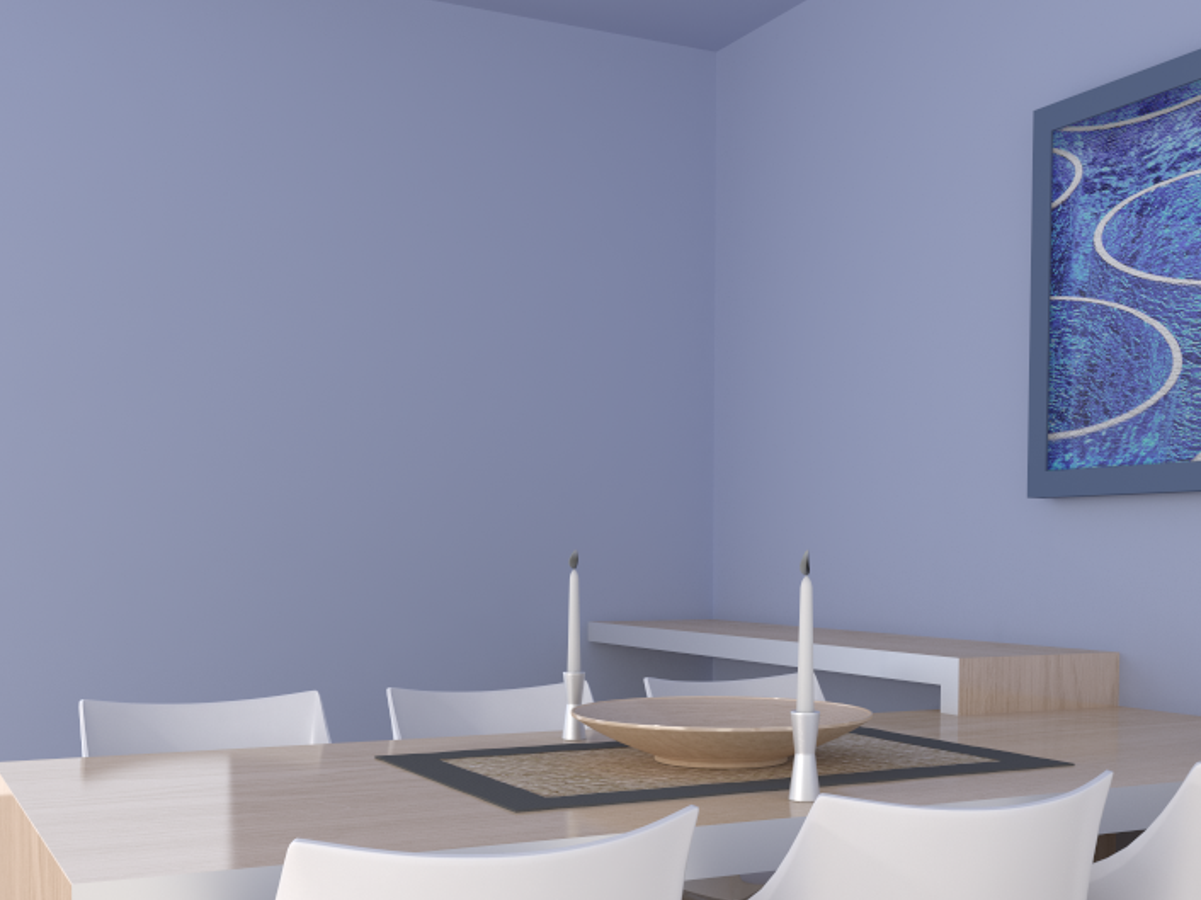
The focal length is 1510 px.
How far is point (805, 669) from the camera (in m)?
2.07
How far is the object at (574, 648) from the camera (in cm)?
276.4
